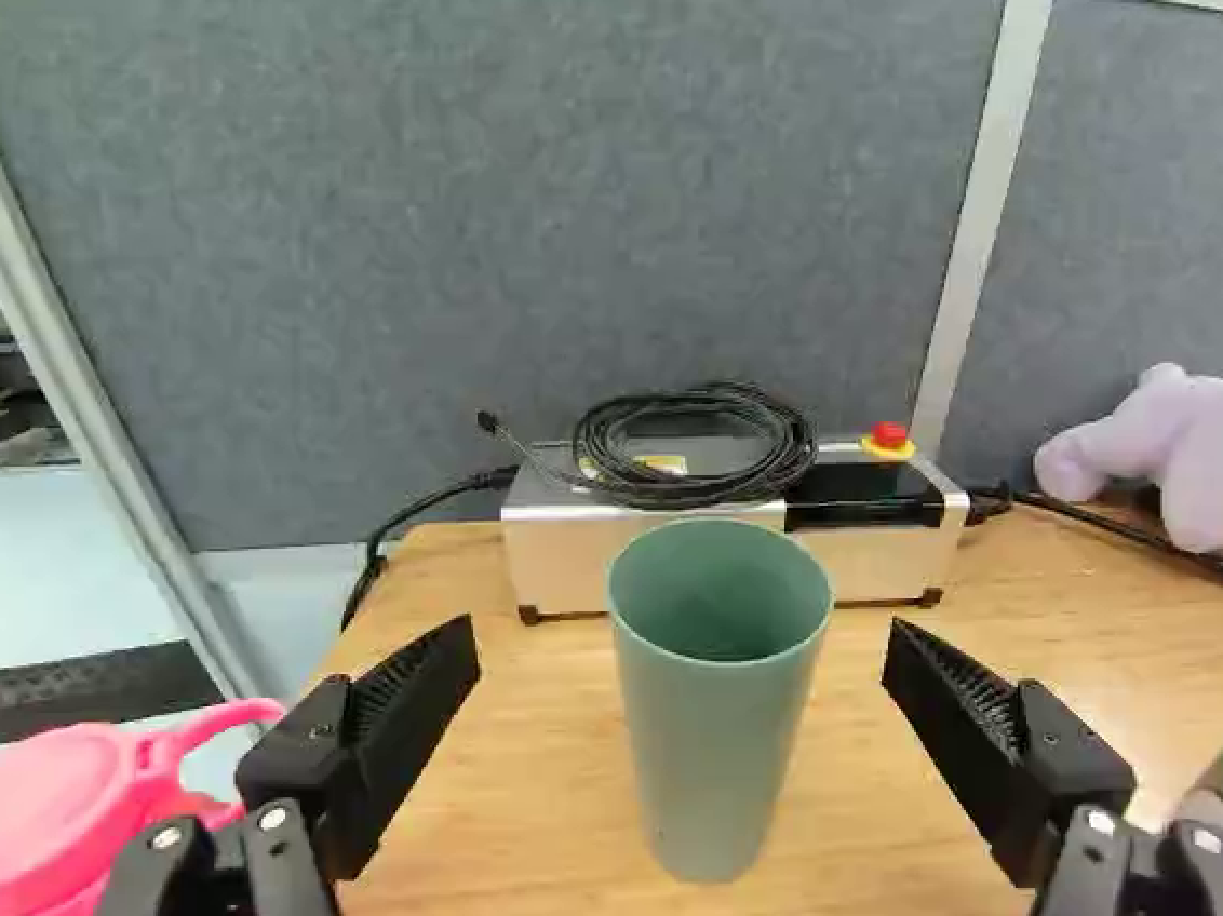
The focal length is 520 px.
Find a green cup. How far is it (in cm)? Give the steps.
Pixel: (718, 599)
Edges: (707, 518), (758, 851)
Size in the image = sqrt((758 - 707)**2 + (851 - 518)**2) = 337 px
True size ~ 16.0 cm
Distance from the camera = focal length * true size / size in the image = 520 * 16.0 / 337 = 24.7 cm
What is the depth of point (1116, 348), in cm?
55.8
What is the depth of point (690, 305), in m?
0.489
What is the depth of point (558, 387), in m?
0.513
